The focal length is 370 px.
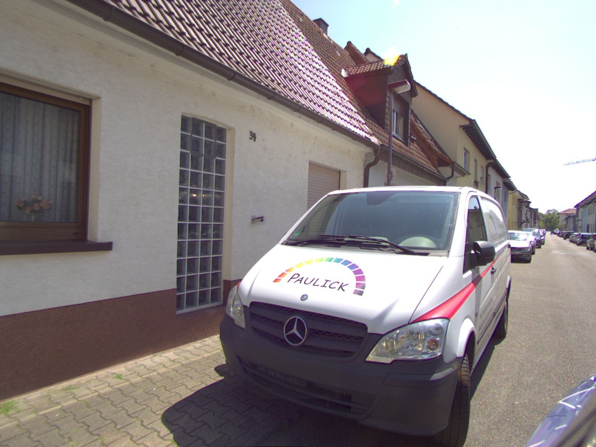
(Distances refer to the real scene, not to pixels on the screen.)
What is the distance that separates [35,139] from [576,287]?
11923mm

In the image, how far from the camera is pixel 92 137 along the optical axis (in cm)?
338

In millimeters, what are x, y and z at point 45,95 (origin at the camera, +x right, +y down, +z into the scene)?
(-2225, -1088, 3104)

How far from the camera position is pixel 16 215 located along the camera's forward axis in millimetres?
3195

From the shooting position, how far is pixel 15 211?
125 inches

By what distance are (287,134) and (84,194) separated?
3.28 metres

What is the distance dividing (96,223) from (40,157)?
0.84 m

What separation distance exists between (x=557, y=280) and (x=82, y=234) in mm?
12605

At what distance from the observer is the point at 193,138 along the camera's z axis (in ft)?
14.5

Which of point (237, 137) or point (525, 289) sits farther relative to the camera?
point (525, 289)

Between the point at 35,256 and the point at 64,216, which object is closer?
the point at 35,256

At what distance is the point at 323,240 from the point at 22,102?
295 cm

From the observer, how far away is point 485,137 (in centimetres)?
2045

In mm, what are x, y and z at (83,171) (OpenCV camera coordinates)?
(-2036, -472, 3365)

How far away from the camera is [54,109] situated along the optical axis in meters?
3.37

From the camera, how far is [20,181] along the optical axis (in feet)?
10.4

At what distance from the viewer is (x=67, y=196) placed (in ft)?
11.7

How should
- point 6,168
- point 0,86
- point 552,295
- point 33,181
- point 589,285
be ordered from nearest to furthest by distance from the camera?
point 0,86, point 6,168, point 33,181, point 552,295, point 589,285

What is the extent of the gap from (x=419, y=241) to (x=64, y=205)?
134 inches

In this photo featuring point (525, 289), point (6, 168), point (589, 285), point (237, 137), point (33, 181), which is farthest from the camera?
point (589, 285)

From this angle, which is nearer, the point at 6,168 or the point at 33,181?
the point at 6,168

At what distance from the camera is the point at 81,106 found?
334cm

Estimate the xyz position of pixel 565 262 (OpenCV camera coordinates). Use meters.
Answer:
(12.50, 1.73, 18.28)
